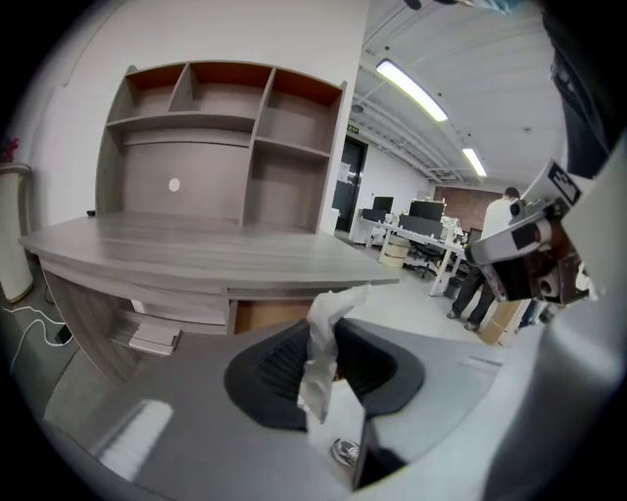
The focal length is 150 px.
Of the surface at (363, 148) and the surface at (302, 220), which sits deeper in the scene? Answer in a sentence. Answer: The surface at (363, 148) is further away.
So which is further, the surface at (388, 210) or the surface at (280, 200)? Answer in a sentence. Answer: The farther one is the surface at (388, 210).
Using depth, how far is the surface at (191, 257) from the surface at (283, 210)? In m, please. Tell me briefly. Answer: Looks like 0.435m.
From this vantage point, how far off is the surface at (191, 257)? In m, please. Tell me briefly. Answer: 0.173m.
Estimate depth: the surface at (228, 187). In m, please. Tell me briefly. Answer: Close to 0.474m.
Distance of the surface at (283, 210) from the lens? In m, please. Tell me briefly. Answer: Around 0.572m.
